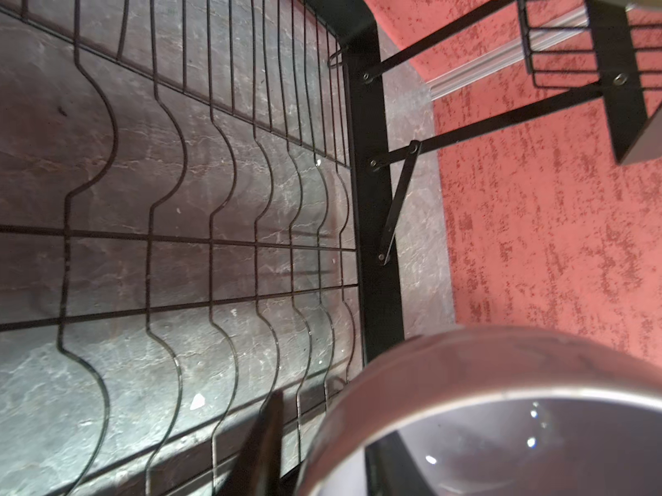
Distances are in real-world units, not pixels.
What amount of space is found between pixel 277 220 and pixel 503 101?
2.200ft

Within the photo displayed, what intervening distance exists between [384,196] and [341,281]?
100 mm

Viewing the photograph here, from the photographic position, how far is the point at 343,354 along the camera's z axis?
0.308 meters

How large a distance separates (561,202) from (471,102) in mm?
300

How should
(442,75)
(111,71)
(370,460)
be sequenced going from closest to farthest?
1. (370,460)
2. (111,71)
3. (442,75)

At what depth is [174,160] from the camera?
185mm

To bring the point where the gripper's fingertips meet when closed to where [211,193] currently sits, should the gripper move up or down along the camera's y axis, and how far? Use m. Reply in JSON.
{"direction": "up", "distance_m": 0.088}

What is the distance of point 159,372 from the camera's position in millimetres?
168

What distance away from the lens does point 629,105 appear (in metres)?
0.181

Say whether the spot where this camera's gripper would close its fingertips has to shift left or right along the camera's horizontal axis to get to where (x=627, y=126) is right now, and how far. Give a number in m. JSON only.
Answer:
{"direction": "right", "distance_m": 0.191}

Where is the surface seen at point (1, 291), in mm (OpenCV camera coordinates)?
(-148, 18, 121)

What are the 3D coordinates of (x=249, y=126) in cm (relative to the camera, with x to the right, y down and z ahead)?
(-7.0, -9.7, 23.6)

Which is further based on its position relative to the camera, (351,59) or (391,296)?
(351,59)

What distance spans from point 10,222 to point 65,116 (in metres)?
0.058

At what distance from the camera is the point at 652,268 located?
517 millimetres

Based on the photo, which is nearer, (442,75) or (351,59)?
(351,59)

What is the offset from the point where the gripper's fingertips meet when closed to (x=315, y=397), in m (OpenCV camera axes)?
(-0.011, 0.084, 0.175)

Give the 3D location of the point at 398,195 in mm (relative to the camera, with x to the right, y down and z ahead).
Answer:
(66, -49, 277)

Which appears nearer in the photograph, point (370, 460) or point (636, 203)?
point (370, 460)

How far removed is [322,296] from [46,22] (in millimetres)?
259

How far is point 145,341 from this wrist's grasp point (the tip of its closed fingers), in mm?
128

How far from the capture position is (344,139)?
0.358 meters

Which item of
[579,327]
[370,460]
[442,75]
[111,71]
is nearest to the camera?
[370,460]

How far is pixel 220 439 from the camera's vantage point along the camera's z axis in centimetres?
19.3

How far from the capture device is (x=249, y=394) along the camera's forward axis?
8.44 inches

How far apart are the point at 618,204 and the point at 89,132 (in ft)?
2.565

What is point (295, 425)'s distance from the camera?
24.7 centimetres
